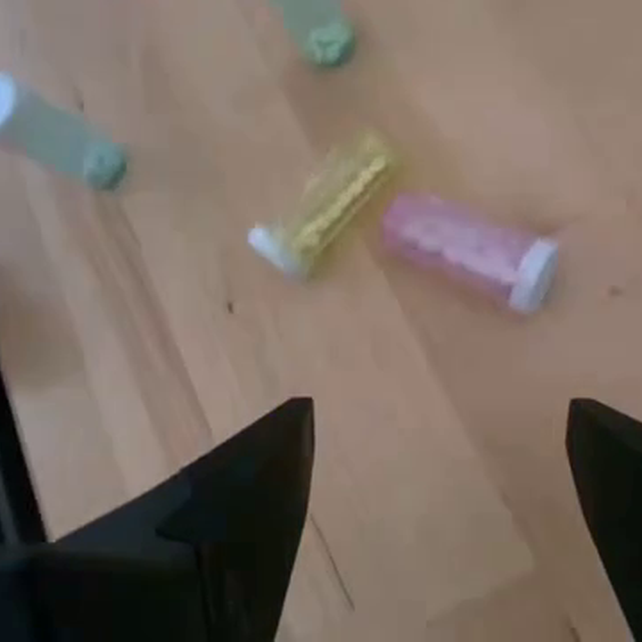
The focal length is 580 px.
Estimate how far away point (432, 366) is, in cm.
21.8
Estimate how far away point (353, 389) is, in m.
0.23
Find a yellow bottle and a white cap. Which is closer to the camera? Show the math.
Yellow bottle: pixel (355, 170), depth ≈ 23.4 cm
White cap: pixel (537, 264), depth ≈ 19.1 cm
Compare the depths: 19.1 < 23.4
Answer: white cap
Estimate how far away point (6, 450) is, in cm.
26.9
